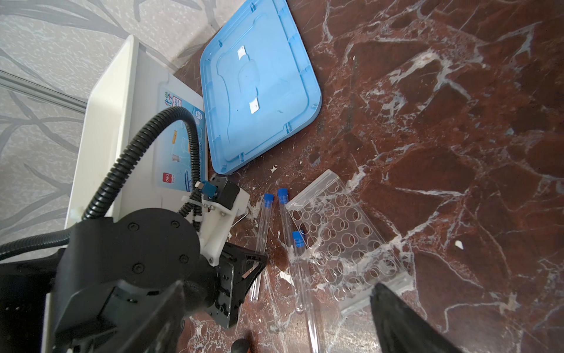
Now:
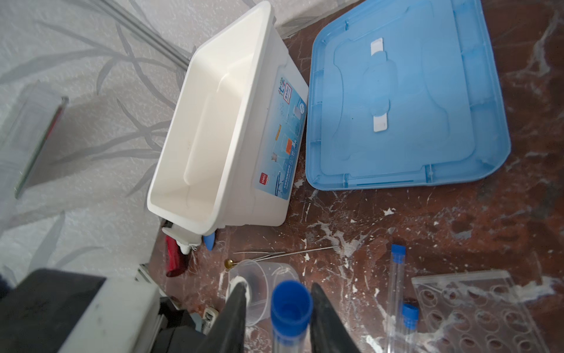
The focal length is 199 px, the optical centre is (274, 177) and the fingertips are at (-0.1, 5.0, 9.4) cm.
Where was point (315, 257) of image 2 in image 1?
[235, 231]
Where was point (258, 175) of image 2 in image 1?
[160, 175]
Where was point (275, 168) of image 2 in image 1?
[180, 167]
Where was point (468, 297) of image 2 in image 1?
[327, 203]
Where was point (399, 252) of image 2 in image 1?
[282, 194]
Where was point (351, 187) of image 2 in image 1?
[246, 161]
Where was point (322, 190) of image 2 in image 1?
[229, 174]
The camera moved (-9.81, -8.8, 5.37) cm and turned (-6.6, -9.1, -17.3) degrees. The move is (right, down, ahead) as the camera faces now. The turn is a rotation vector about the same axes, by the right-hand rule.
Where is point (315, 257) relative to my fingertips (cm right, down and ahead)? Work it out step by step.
Same point in image 1: (235, 231)
Lens distortion: small
With the camera's turn undone = (235, 231) rotated by (6.6, 9.1, 17.3) degrees = (257, 198)
Disparity in y = 198 - 257 = -59 px
Pixels from centre = 198 - 177 = 21 px
Depth = (focal length * move down - pixels from centre * move ahead) / disparity = (199 * (-8.8) - 21 * 5.37) / (-59) = (-1751.2 - 112.77) / (-59) = -1863.97 / (-59) = 31.6 cm
Right of the camera ≈ 6.5 cm
Down from the camera ≈ 11.8 cm
From the fingertips = (right, down, depth) - fingertips = (6.5, 11.8, 31.6) - (-0.1, 5.0, 9.4) = (6.6, 6.8, 22.2) cm
Is that point where the fingertips would close? no
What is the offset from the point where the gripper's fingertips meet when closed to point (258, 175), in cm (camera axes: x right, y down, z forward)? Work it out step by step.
Same point in image 1: (160, 175)
Lens distortion: small
With the camera's turn undone = (160, 175) rotated by (6.6, 9.1, 17.3) degrees = (206, 126)
Disparity in x = 206 - 258 = -52 px
Pixels from centre = 206 - 274 = -68 px
Depth = (focal length * move right - pixels from centre * move ahead) / disparity = (199 * (-9.81) - (-68) * 5.37) / (-52) = (-1952.19 - (-365.16)) / (-52) = -1587.03 / (-52) = 30.5 cm
Right of the camera = (x - centre x) * depth / focal length = (258 - 274) * 30.5 / 199 = -2.5 cm
Down from the camera = (y - centre y) * depth / focal length = (175 - 177) * 30.5 / 199 = -0.3 cm
From the fingertips = (right, down, depth) - fingertips = (-2.5, -0.3, 30.5) - (-0.1, 5.0, 9.4) = (-2.4, -5.3, 21.1) cm
Is that point where the fingertips would close? no
